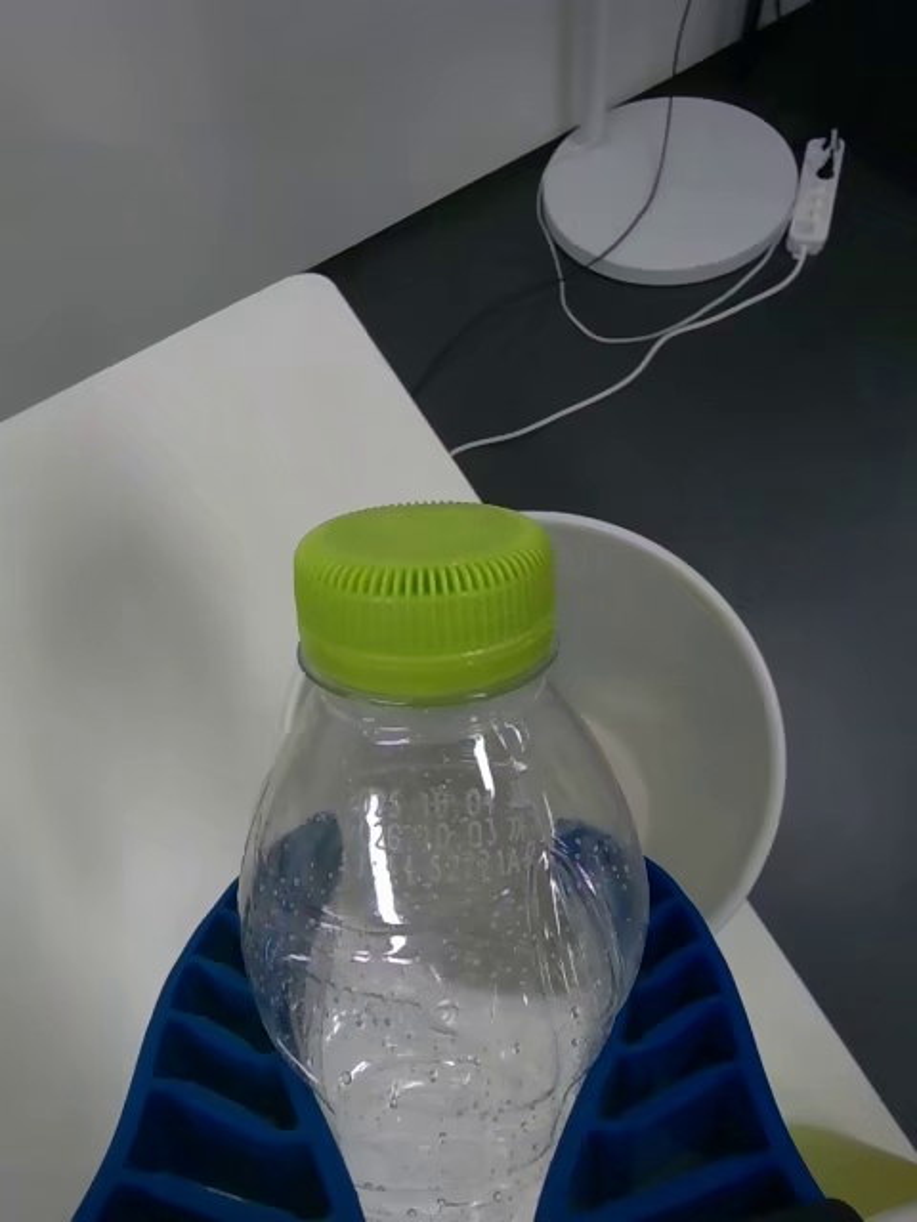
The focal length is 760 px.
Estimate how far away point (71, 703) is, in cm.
59.9
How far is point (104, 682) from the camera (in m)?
0.60
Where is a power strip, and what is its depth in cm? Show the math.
Pixel: (820, 168)
Edge pixels: (797, 193), (836, 201)
Span in the image = sqrt((836 - 797)^2 + (201 - 193)^2) = 40 px
Real span ≈ 8.4 cm
Distance = focal length * real span / span in the image = 760 * 8.4 / 40 = 159.6 cm
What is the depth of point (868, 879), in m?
1.13
